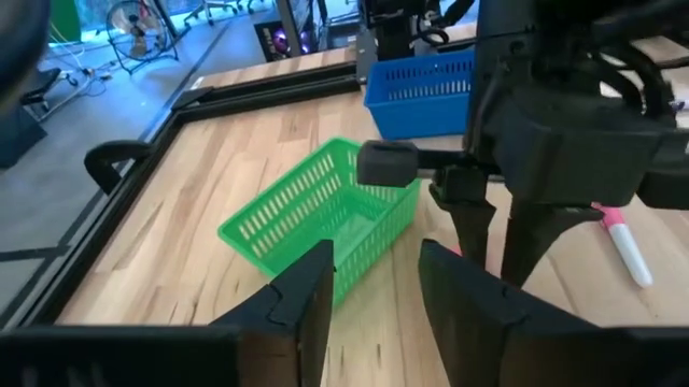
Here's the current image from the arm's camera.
Out of the green bin at 324,219 and pixel 331,75, which is closer in?
the green bin at 324,219
How far into the scene is pixel 286,98, counting from the camera?
roughly 0.550m
I want the one farther from the camera, pixel 250,116 or the blue bin at 422,80.
pixel 250,116
checking depth order, pixel 44,72 or pixel 402,134 nearer the camera?
pixel 402,134
Not the pixel distance, the real one: how far is the green bin at 324,219 from the blue bin at 422,80?
roughly 0.245m
I want to know how far pixel 547,315 is from the camera.
roughly 0.062m
How far is pixel 108,99 from pixel 547,315?
roughly 3.989m
Is pixel 108,99 in excess of 1.8m from the lens? Return a boolean.
true
